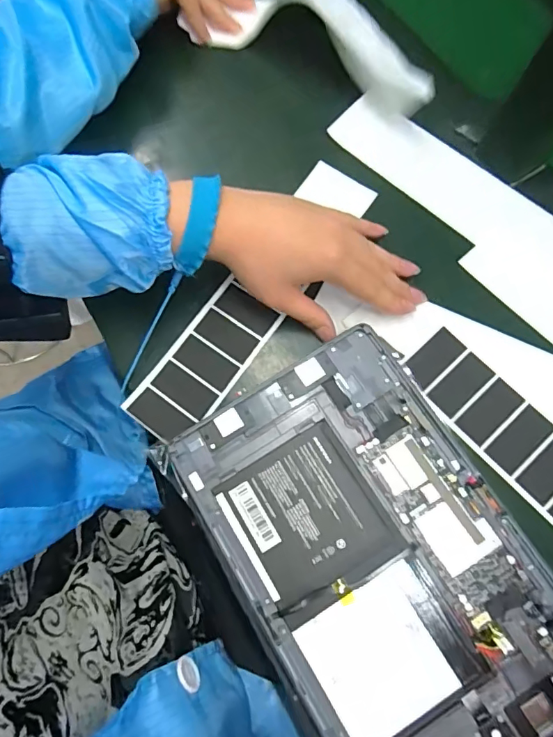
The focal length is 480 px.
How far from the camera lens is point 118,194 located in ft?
0.957

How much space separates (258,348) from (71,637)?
224 millimetres

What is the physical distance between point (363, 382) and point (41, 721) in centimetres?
25.6

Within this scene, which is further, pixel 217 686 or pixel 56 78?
pixel 56 78

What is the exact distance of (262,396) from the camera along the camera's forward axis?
0.337 meters

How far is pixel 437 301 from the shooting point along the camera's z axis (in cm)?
38.0

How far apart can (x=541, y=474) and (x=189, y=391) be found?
0.843ft

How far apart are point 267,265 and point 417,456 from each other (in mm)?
162

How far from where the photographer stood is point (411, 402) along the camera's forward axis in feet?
1.105

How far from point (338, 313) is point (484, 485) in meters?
0.156

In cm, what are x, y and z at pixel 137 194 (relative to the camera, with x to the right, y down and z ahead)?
(-9.1, -11.4, 29.8)

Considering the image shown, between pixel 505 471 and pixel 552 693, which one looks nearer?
pixel 552 693

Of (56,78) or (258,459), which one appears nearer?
(258,459)

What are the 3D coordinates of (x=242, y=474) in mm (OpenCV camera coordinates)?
(-25, 70, 324)

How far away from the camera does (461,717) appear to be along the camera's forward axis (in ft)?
0.974

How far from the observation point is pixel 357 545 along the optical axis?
1.030 ft

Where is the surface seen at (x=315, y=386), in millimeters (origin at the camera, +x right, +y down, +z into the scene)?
(26, 12, 339)

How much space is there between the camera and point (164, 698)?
27.4 cm

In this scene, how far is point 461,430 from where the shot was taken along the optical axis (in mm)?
359

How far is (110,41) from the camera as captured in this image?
37.7 cm

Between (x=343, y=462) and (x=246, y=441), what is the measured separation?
0.218ft
